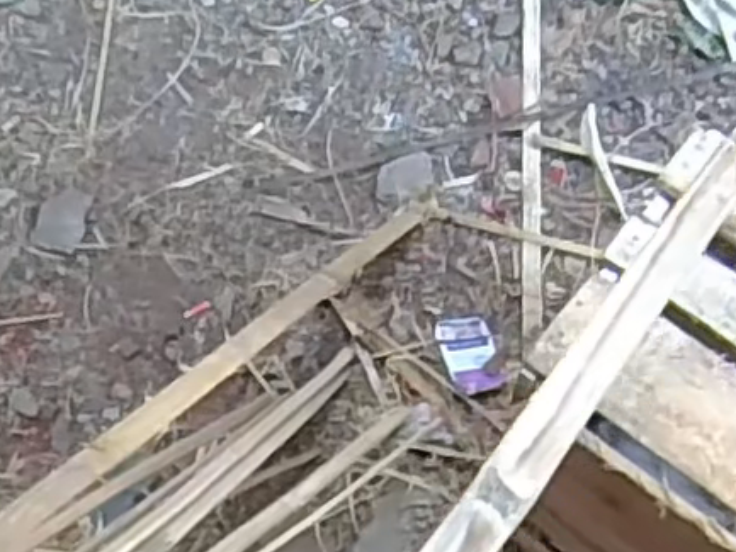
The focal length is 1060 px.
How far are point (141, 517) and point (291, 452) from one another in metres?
0.366

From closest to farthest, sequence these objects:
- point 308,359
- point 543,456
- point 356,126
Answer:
point 543,456 < point 308,359 < point 356,126

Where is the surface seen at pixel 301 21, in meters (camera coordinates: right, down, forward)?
(-0.093, -0.364, 1.522)

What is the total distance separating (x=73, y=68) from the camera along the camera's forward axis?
149.7cm

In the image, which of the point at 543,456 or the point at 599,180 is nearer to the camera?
the point at 543,456

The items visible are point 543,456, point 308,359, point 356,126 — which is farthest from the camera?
point 356,126

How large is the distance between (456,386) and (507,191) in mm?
293

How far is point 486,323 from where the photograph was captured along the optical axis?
130.6 centimetres

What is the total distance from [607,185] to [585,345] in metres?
0.841

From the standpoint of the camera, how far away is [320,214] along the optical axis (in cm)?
137.9

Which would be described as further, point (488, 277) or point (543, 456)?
point (488, 277)

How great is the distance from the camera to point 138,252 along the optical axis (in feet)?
4.470

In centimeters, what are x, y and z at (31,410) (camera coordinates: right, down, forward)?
(-39.4, 15.8, 126.1)

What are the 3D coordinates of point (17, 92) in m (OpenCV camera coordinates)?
(-0.478, -0.251, 1.477)

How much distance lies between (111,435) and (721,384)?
473 millimetres

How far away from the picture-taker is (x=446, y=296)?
1325 mm

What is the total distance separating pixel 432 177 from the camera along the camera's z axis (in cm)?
140.0

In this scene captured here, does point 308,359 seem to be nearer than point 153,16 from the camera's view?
Yes

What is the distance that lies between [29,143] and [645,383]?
37.26 inches

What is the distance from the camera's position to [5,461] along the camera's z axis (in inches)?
48.11

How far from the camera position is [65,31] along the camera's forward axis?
1525mm

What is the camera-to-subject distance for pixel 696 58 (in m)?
1.507

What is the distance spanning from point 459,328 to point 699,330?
47.4 cm
